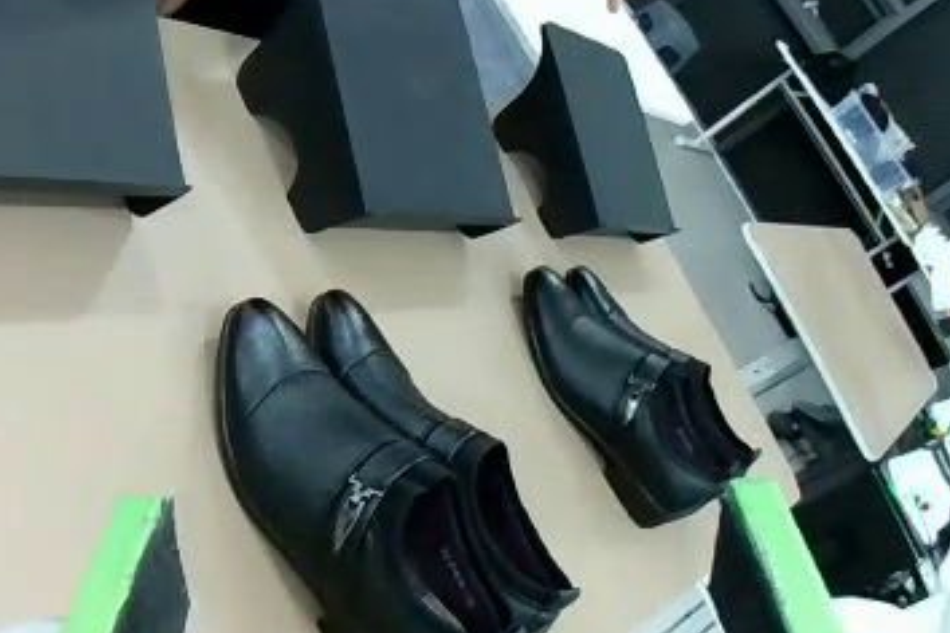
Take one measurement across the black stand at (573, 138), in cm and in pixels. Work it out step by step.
Physical span ≈ 22.5 cm
Opposite edges: (542, 44), (606, 235)
Span in the image = √((606 − 542)² + (235 − 44)²) = 201 px
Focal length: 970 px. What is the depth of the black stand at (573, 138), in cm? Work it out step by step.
Depth = focal length × physical span ÷ span in the image = 970 × 22.5 ÷ 201 = 108.6 cm
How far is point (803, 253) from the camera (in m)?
2.327
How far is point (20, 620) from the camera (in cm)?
41.0
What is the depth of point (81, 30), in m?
0.542
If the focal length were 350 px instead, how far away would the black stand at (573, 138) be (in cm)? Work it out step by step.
Depth = focal length × physical span ÷ span in the image = 350 × 22.5 ÷ 201 = 39.2 cm
